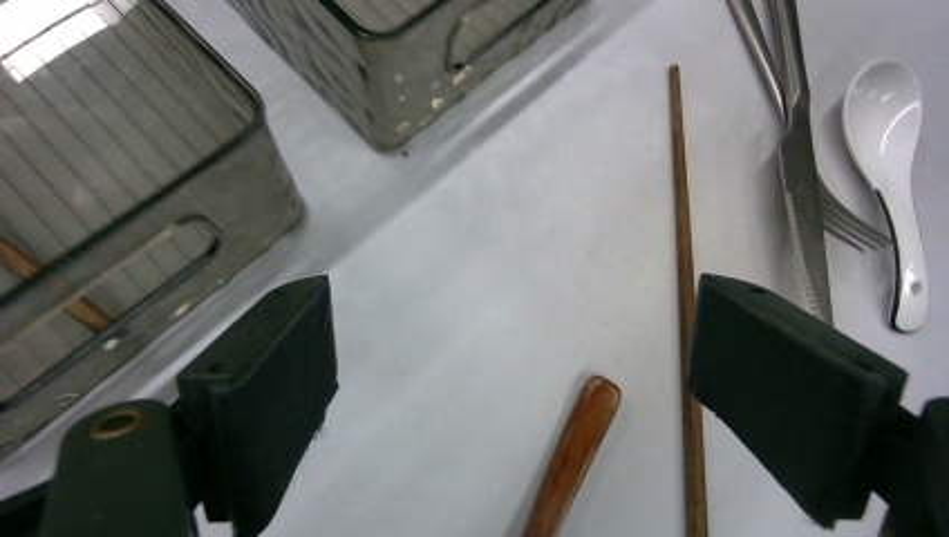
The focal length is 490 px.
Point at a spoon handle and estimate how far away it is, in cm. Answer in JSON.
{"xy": [912, 294], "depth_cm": 23.0}
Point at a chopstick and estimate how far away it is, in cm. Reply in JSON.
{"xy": [692, 448], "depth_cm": 20.4}
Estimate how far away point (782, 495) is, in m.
0.205
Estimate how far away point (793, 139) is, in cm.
23.3
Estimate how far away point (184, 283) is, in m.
0.170
